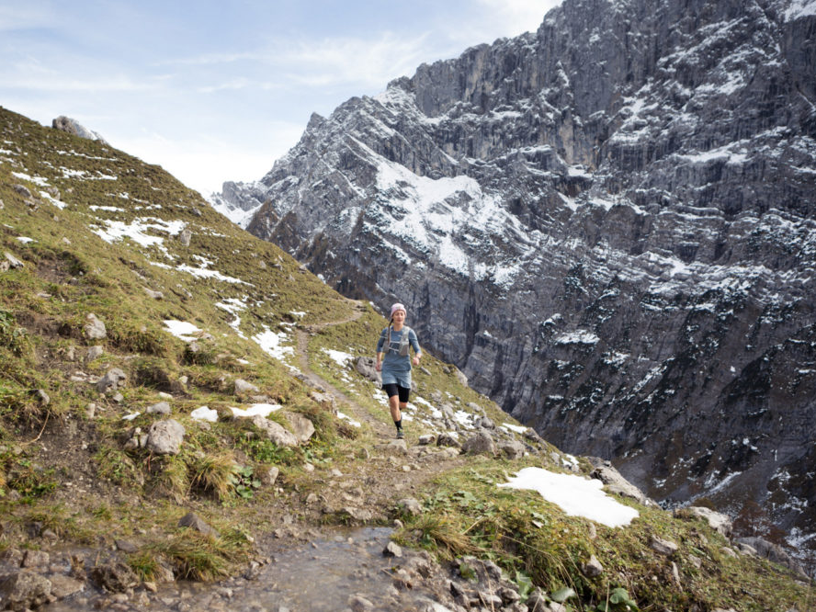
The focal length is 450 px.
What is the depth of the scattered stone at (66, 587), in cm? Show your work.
Edges: (50, 585), (84, 585)
Physical span ≈ 28.2 cm
Span in pixels = 84 - 50 = 34 px
Depth = focal length · physical span / span in pixels = 450 · 28.2 / 34 = 373.2 cm
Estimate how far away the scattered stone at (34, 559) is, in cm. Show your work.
Edges: (22, 559), (50, 559)
Physical span ≈ 24.9 cm
Span in pixels = 50 - 22 = 28 px
Depth = focal length · physical span / span in pixels = 450 · 24.9 / 28 = 400.2 cm
